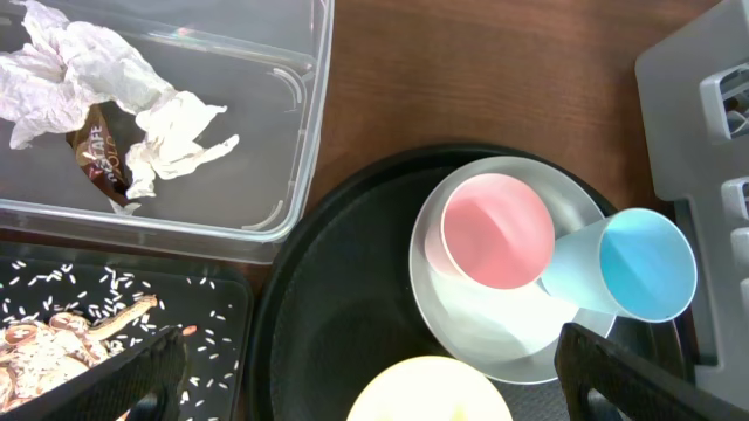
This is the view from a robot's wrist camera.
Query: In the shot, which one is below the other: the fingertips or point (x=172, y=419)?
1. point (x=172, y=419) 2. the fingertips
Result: 1
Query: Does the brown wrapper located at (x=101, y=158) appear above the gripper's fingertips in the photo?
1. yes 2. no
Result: 1
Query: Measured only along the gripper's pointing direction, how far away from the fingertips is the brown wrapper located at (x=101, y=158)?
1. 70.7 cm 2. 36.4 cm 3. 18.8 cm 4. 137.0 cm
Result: 3
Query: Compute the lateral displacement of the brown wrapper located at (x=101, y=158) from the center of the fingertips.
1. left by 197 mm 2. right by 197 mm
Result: 1
